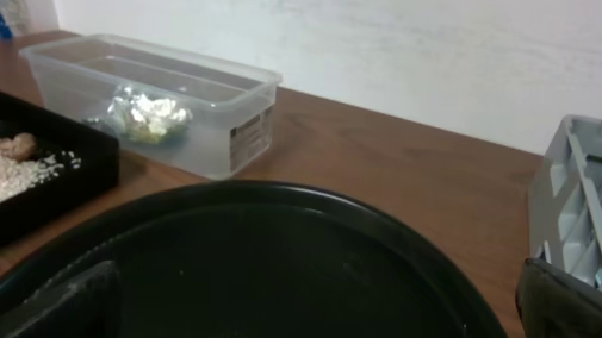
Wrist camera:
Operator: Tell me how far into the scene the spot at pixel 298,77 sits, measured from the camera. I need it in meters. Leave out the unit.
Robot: 0.691
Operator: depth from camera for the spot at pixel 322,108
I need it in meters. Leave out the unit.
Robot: 0.638
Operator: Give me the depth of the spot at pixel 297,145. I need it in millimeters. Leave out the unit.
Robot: 528
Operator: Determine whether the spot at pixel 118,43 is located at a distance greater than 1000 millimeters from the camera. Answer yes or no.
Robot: no
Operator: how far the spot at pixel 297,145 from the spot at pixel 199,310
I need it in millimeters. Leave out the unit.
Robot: 279
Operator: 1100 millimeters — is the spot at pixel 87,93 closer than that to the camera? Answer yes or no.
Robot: yes
